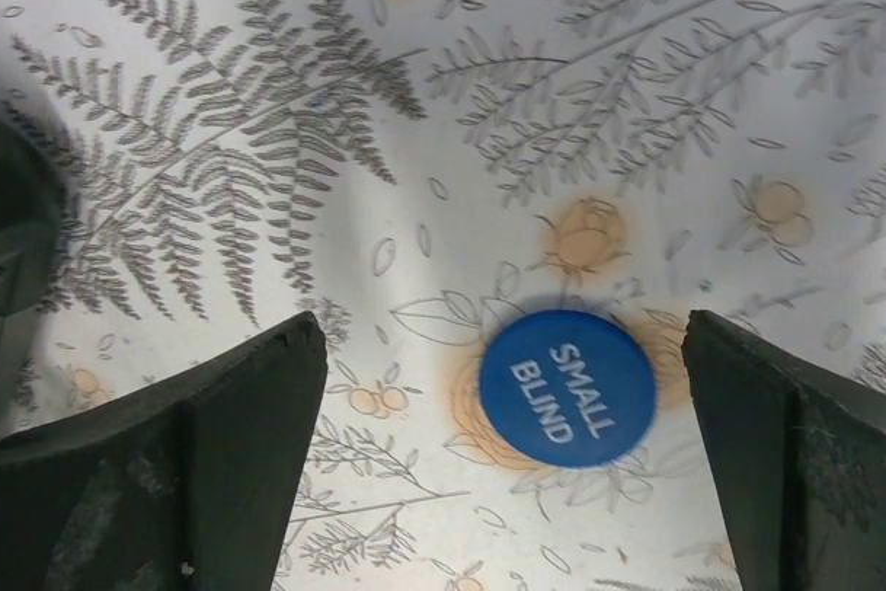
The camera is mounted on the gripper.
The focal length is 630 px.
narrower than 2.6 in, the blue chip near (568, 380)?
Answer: yep
